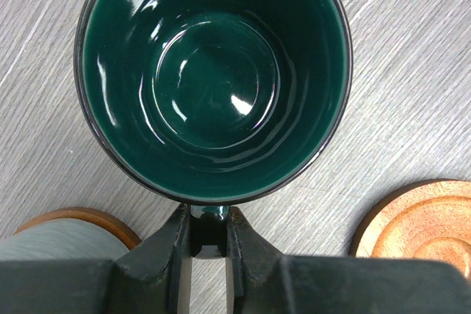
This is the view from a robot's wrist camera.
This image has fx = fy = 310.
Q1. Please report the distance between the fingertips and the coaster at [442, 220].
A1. 14.1cm

